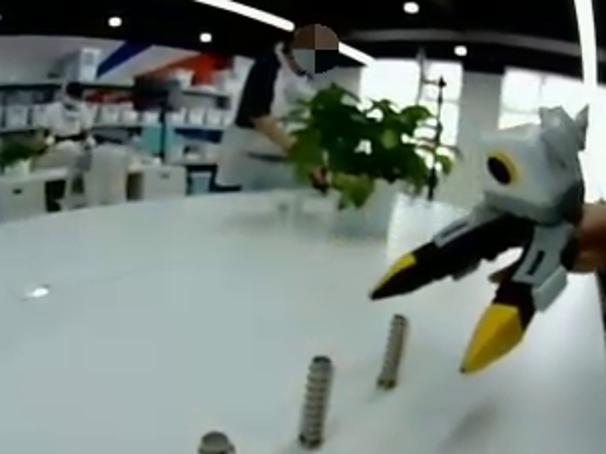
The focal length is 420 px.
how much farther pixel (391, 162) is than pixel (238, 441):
630 millimeters
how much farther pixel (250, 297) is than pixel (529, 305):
244 millimeters
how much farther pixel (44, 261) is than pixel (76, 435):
359 millimeters
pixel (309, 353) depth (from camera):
356 millimeters
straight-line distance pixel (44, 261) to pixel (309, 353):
464 millimeters
